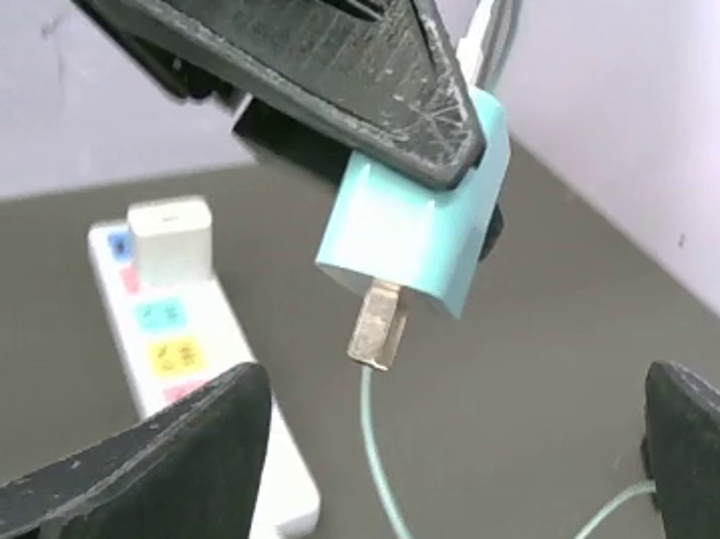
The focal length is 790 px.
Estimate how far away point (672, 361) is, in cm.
70.8
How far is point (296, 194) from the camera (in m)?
0.769
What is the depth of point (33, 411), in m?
0.509
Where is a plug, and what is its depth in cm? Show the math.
Pixel: (403, 242)
Edge pixels: (336, 201), (482, 246)
Span in pixels = sqrt((482 - 336)^2 + (246 - 201)^2) = 153 px
Actual span: about 3.0 cm
Distance = focal length * actual span / span in pixels = 790 * 3.0 / 153 = 15.5 cm
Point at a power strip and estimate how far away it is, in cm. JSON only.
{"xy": [175, 326], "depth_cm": 55.6}
